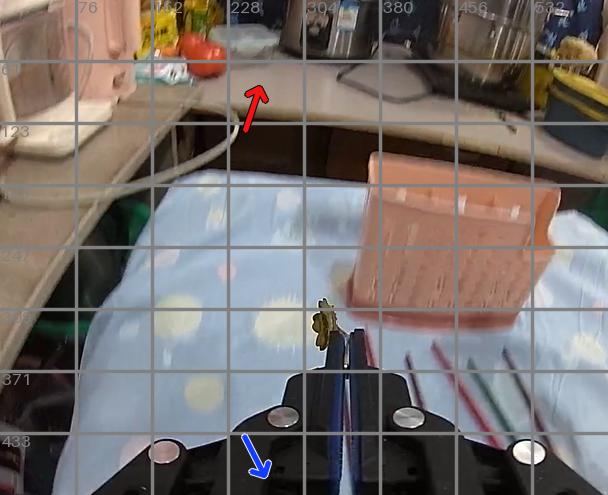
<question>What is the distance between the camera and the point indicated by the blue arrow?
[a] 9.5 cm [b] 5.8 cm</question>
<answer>b</answer>
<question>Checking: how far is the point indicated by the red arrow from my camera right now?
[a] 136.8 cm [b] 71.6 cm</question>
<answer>b</answer>
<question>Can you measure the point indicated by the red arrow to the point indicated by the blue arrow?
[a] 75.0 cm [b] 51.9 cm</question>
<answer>a</answer>
